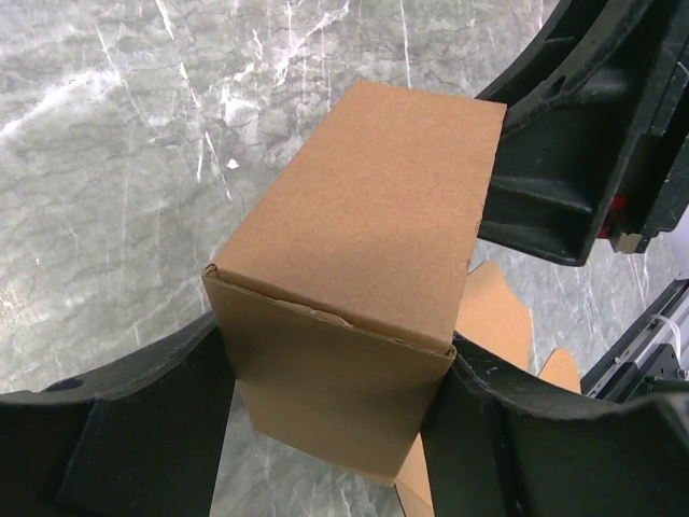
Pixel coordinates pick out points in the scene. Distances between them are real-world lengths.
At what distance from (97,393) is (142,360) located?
21 millimetres

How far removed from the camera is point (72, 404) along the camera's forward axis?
0.058 metres

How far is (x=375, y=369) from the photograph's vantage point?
0.102 meters

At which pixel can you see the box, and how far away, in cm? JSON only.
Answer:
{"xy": [366, 248], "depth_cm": 10.2}

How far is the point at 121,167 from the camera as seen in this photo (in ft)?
0.663

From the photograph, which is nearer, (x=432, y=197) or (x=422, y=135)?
(x=432, y=197)

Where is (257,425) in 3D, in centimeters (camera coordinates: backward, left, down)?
(-17.1, 3.5, 6.7)

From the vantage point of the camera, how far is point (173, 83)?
22.5 cm

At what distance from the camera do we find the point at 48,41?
19.5 centimetres

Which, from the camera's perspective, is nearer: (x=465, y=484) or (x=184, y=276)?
(x=465, y=484)

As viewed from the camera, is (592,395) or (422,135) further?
(592,395)

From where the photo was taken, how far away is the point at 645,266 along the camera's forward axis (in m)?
0.520

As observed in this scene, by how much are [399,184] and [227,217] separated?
0.440ft

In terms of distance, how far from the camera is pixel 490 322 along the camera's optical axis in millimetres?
326

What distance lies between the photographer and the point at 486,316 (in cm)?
32.5

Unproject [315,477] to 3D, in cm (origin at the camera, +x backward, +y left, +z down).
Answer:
(-22.8, 1.5, 11.8)

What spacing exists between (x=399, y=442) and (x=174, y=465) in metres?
0.071

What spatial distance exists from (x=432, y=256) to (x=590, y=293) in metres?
0.404
